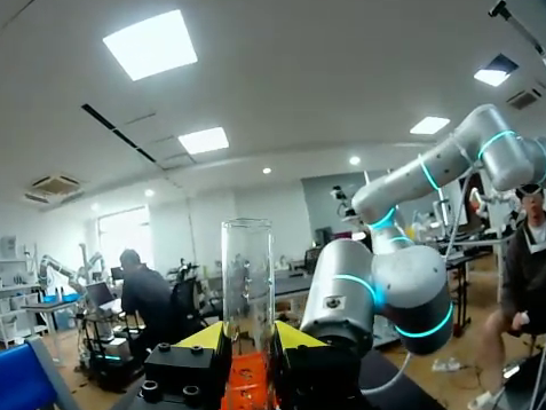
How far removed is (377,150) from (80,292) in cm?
526.4

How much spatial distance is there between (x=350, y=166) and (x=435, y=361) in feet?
14.728

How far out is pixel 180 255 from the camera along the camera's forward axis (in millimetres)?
4914

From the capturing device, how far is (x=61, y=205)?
3.388m

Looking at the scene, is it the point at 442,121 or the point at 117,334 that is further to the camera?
the point at 442,121

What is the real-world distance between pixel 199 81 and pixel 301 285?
2026mm

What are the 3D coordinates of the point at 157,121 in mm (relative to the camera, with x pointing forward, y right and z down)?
(2429, -1275, -980)

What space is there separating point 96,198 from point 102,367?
11.105ft

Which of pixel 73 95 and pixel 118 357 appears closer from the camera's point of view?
pixel 73 95

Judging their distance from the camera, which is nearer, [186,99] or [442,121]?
[186,99]

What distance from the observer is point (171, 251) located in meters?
4.911

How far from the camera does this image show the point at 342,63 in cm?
205.4

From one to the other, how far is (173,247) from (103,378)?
11.988 feet

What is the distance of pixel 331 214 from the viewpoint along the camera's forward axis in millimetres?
5507

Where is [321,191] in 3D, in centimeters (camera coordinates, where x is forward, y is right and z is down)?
(560.7, 112.1, -31.6)

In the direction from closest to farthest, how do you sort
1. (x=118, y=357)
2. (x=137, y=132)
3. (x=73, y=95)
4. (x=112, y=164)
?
(x=73, y=95)
(x=118, y=357)
(x=137, y=132)
(x=112, y=164)

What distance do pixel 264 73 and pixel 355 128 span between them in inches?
79.82

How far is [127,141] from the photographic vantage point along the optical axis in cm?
258.3

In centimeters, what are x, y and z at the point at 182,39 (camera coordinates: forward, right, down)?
(137.7, -60.3, -122.9)

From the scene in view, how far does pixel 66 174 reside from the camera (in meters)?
2.704

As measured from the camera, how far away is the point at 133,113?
6.955ft

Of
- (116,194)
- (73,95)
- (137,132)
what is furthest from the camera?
(116,194)

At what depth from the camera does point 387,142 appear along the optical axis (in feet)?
13.965
